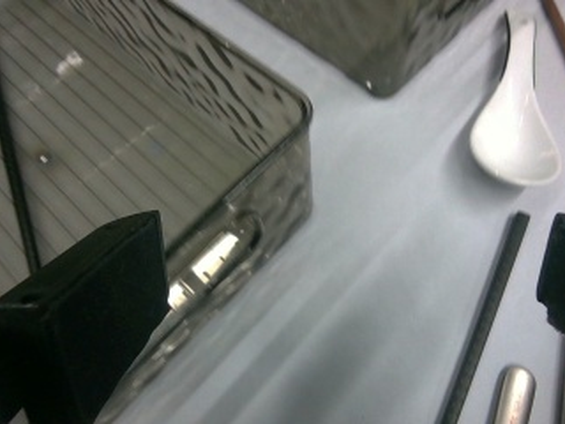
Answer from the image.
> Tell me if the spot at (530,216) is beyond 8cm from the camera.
yes
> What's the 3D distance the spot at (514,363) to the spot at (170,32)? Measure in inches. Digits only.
7.8
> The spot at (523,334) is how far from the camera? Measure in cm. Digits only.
15.6
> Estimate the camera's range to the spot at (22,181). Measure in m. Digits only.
0.211
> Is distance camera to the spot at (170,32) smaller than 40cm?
yes
